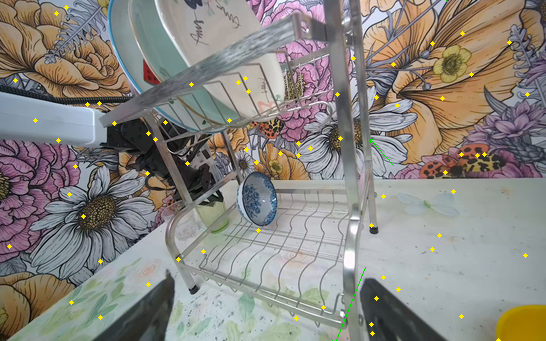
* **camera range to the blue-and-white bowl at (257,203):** 0.486 meters
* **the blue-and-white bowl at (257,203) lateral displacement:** 0.021 meters to the left
